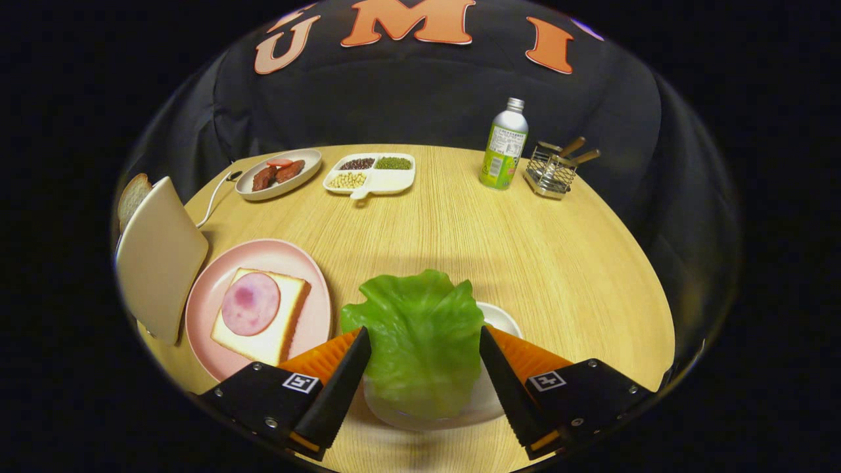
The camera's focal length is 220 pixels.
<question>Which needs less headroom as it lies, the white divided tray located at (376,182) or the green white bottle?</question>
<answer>the white divided tray</answer>
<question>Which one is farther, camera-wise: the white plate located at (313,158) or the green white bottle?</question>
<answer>the white plate</answer>
